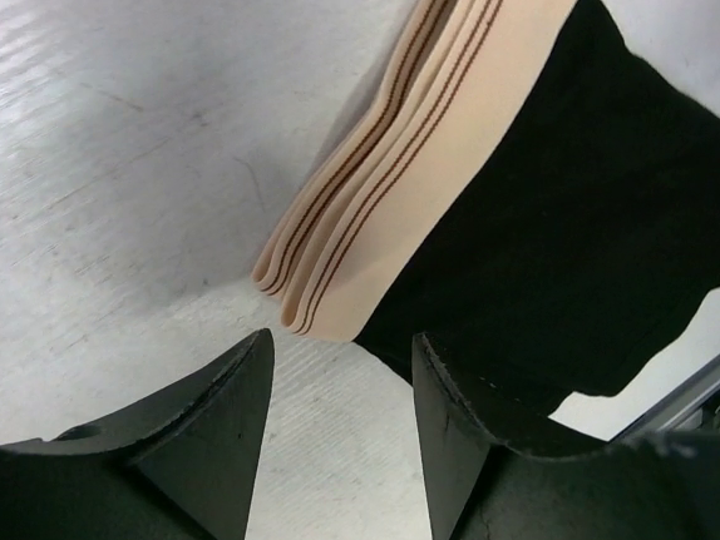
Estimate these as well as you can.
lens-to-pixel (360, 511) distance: 256 mm
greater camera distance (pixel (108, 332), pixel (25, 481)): pixel (108, 332)
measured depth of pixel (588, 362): 270 mm
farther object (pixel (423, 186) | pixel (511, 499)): pixel (423, 186)
